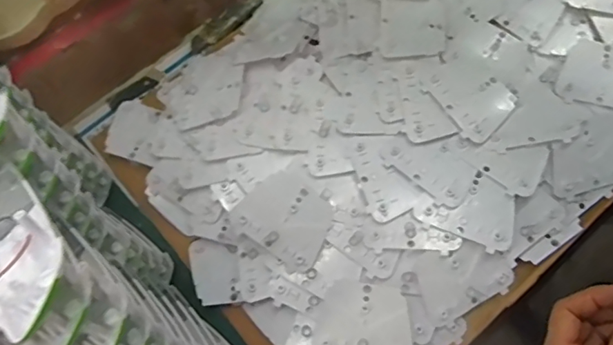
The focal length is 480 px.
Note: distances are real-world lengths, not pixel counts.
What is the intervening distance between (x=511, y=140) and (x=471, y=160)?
41mm

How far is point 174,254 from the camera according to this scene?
46.6 cm

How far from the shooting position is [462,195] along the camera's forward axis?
1.391 ft

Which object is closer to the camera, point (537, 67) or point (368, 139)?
point (368, 139)

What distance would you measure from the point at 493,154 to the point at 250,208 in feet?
0.725

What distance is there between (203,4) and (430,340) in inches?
16.42

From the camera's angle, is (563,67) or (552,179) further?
(563,67)

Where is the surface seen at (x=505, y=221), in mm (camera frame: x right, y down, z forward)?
(170, 42, 413)

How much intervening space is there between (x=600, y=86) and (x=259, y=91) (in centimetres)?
33.3

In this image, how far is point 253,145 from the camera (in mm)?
448

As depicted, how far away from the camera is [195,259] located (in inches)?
18.01

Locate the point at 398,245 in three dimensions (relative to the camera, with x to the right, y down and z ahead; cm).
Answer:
(8.0, 6.4, 42.1)

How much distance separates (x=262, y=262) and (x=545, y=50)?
0.356 metres

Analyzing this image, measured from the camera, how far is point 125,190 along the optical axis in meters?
0.497

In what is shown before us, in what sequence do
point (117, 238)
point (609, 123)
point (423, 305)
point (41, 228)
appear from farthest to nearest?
point (609, 123) > point (423, 305) > point (117, 238) > point (41, 228)

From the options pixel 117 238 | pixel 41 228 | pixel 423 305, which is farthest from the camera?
pixel 423 305

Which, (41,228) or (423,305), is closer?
(41,228)

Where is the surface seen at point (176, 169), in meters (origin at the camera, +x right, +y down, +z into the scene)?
(-0.124, -0.003, 0.460)

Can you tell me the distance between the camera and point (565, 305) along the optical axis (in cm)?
36.1

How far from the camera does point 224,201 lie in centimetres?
44.9

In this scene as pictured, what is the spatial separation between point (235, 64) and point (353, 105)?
0.123 metres

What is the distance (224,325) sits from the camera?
44.5cm

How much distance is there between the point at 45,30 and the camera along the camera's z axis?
1.451ft
